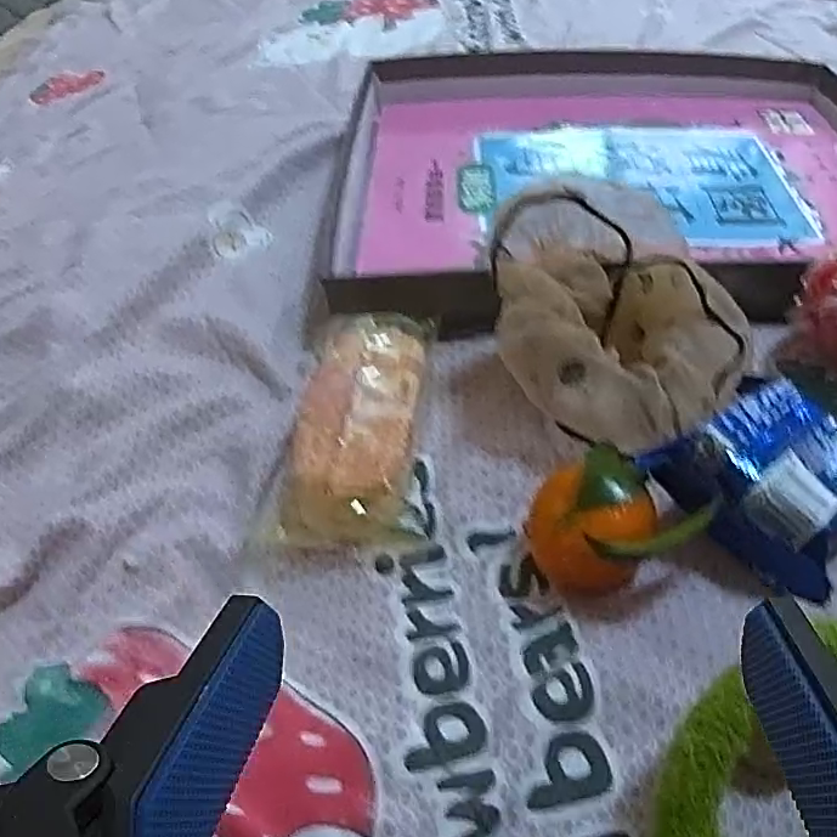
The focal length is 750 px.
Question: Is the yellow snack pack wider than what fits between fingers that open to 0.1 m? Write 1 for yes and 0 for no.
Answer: 0

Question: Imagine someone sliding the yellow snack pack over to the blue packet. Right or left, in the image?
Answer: right

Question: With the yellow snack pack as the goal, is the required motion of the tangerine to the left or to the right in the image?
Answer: left

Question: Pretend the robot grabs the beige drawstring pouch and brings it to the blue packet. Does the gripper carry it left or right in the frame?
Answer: right

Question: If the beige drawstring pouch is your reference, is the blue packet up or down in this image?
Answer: down

